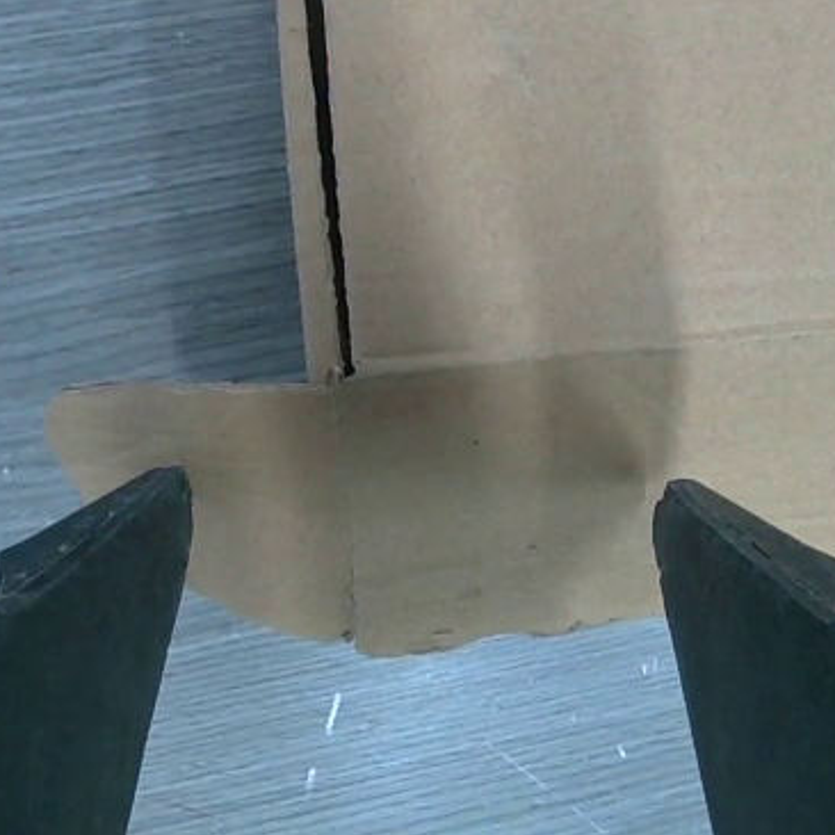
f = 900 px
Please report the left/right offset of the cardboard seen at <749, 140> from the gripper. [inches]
About 2.2 in to the right.
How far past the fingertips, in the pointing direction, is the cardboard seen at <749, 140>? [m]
About 0.047 m.
